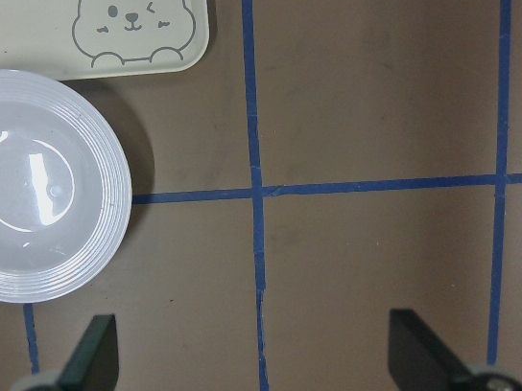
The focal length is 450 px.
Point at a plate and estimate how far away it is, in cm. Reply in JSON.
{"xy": [19, 187], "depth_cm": 44.2}
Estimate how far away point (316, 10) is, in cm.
40.9
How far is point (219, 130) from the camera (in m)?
0.432
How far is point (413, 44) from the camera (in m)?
0.412
